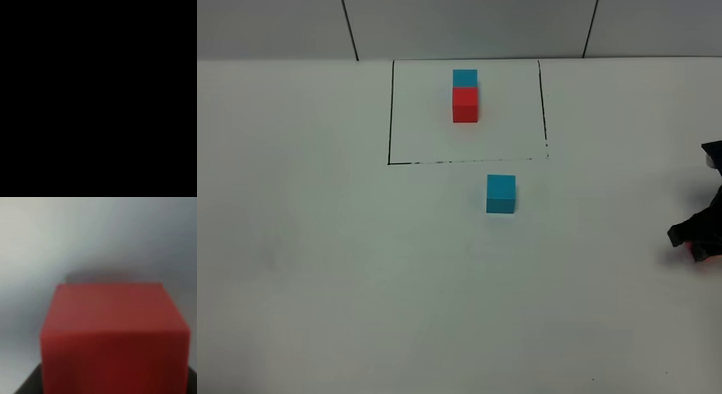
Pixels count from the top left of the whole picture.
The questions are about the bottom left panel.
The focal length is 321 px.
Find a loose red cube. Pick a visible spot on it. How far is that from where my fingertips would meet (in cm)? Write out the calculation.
Where the fingertips would meet: at (103, 376), depth ~ 12.0 cm
Loose red cube: at (114, 349), depth ~ 9.5 cm
Forward = object depth - fingertip depth = 9.5 - 12.0 = -2.5 cm
Right of the fingertips ~ 0.3 cm
Down from the fingertips ~ -1.4 cm
Distance = sqrt(forward**2 + right**2 + down**2) = sqrt((-2.5)**2 + 0.3**2 + (-1.4)**2) = 2.9 cm
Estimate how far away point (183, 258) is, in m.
0.123
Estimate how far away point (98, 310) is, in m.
0.105
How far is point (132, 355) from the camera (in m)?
0.096
